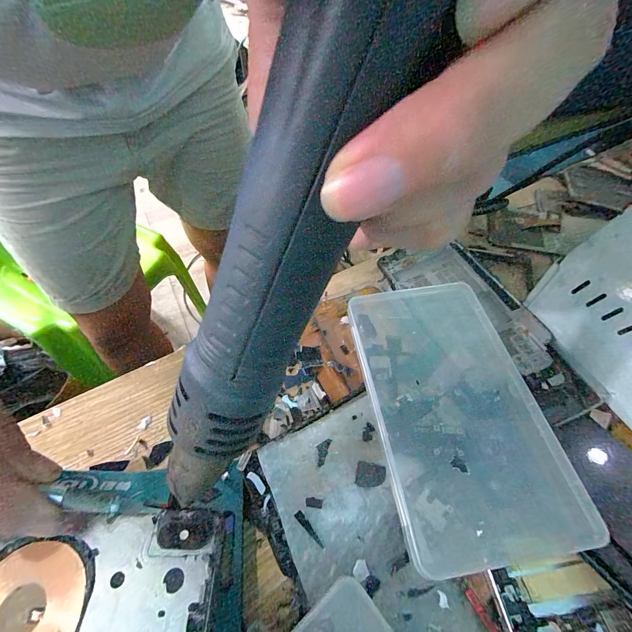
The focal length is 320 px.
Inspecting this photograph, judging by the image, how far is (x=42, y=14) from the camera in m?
0.191

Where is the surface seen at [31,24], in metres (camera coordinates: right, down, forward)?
(-0.173, -0.177, 0.195)

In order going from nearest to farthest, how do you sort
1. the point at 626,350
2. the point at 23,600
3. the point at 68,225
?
the point at 23,600
the point at 626,350
the point at 68,225

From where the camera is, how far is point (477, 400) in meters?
0.222

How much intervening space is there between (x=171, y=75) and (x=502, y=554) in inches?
21.99

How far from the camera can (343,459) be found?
0.202 meters

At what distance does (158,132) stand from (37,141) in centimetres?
13.8

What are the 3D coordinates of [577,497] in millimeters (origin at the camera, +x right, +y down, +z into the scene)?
(143, 99, 175)

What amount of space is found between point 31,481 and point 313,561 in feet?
0.461

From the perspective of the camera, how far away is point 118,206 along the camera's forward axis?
0.481 meters

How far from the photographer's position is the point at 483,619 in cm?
17.1

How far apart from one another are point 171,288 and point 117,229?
77.4cm

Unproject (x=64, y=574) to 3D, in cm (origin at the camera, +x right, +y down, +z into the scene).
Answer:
(-11.0, 11.3, 14.0)

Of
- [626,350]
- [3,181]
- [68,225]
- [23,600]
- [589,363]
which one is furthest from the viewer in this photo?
[68,225]

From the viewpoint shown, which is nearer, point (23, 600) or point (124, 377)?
point (23, 600)

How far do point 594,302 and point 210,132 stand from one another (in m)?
0.506

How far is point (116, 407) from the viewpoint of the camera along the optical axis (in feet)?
0.830

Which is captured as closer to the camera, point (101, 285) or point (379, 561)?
point (379, 561)

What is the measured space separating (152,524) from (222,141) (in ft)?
1.653

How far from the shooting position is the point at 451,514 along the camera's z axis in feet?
0.607

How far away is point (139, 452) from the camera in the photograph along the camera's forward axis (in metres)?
0.233

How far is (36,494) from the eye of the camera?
0.134 meters

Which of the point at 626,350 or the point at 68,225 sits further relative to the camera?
the point at 68,225
